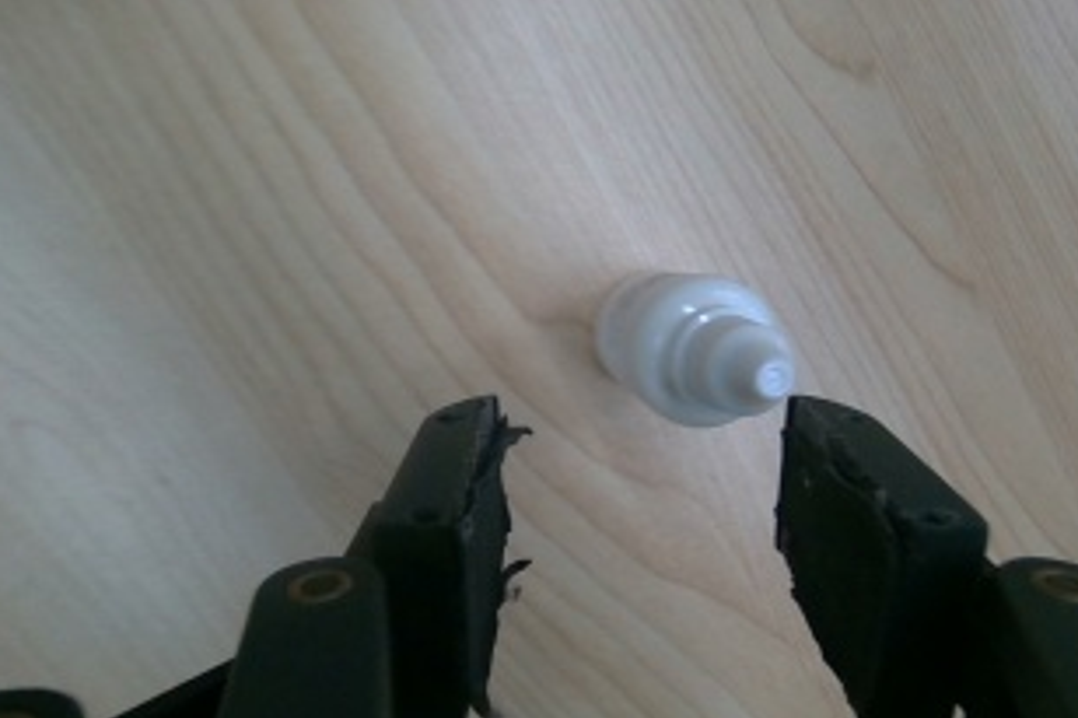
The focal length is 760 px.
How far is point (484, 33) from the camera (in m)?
0.176
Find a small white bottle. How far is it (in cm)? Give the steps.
Location: (691, 337)
Opposite edges: (694, 274), (694, 425)
Apparent size = 425 - 274 = 151 px
True size ≈ 2.9 cm
Depth = focal length · true size / apparent size = 760 · 2.9 / 151 = 14.6 cm
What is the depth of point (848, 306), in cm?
20.3
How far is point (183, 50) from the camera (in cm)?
16.8
